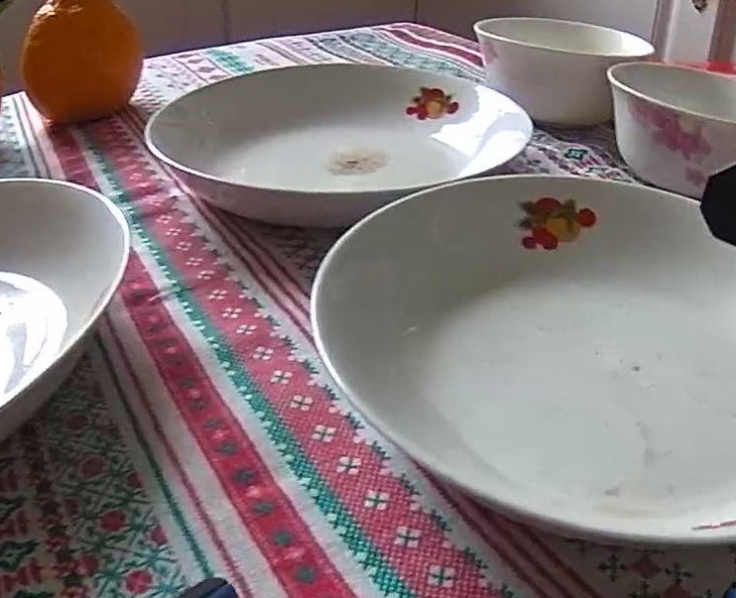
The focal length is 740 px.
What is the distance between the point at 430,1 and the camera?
1325mm

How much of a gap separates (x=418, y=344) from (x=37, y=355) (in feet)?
0.42

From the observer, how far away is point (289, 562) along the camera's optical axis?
6.80 inches

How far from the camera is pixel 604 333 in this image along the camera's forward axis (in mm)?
244

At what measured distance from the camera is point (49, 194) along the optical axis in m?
0.29

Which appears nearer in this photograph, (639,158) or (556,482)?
(556,482)

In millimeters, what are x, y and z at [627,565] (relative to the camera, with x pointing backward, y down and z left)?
(-166, 65, -63)

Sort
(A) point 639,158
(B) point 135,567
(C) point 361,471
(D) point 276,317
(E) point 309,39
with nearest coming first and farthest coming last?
(B) point 135,567
(C) point 361,471
(D) point 276,317
(A) point 639,158
(E) point 309,39

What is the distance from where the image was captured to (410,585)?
6.54 inches

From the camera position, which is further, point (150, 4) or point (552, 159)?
point (150, 4)

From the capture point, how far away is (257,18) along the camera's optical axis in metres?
1.20

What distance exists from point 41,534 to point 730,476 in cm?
19.2

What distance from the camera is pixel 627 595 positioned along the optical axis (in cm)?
15.8

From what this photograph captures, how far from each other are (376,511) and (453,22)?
1.24m

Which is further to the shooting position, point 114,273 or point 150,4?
point 150,4

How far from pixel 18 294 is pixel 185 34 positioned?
3.237 ft

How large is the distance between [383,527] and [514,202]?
14.7 centimetres

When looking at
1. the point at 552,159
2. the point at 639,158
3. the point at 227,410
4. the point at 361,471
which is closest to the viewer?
the point at 361,471

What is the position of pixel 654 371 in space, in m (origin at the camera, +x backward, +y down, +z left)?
(-0.226, 0.022, -0.092)

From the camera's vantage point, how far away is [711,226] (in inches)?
5.87

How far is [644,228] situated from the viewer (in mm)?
277

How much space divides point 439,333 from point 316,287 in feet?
0.16

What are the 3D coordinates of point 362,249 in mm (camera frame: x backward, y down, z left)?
(-242, -16, 2)
